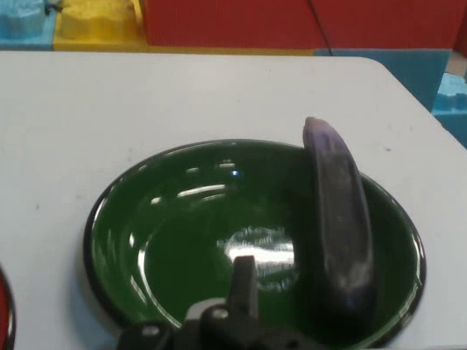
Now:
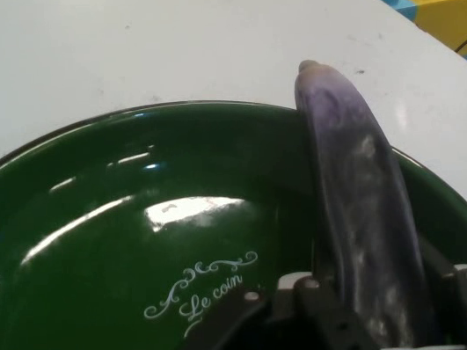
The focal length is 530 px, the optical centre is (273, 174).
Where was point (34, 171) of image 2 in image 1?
[175, 160]
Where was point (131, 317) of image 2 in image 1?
[209, 242]
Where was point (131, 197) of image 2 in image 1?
[223, 185]
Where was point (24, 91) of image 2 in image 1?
[170, 123]
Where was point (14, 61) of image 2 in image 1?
[167, 106]
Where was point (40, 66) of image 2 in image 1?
[181, 110]
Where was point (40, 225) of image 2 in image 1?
[172, 189]
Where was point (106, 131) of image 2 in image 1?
[215, 148]
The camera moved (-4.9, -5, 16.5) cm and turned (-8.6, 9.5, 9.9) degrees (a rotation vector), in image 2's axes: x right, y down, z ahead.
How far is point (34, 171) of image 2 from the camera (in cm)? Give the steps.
In image 1: (175, 160)
Lens distortion: small
Corrected for the turn = (175, 160) rotated by (8.6, -9.5, -9.9) degrees = (70, 103)
Parallax in y = 103 − 171 = -68 px
Pixels from centre = 103 − 174 = -71 px
Depth = (focal length × move down − pixels from centre × move ahead) ÷ parallax = (530 × (-5) − (-71) × 16.5) ÷ (-68) = (-2650 − (-1171.5)) ÷ (-68) = -1478.5 ÷ (-68) = 21.7 cm
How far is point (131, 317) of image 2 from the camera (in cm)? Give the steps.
In image 1: (209, 242)
Lens distortion: small
Corrected for the turn = (209, 242) rotated by (8.6, -9.5, -9.9) degrees = (125, 181)
Parallax in y = 181 − 317 = -136 px
Pixels from centre = 181 − 174 = 7 px
Depth = (focal length × move down − pixels from centre × move ahead) ÷ parallax = (530 × (-5) − 7 × 16.5) ÷ (-136) = (-2650 − 115.5) ÷ (-136) = -2765.5 ÷ (-136) = 20.3 cm
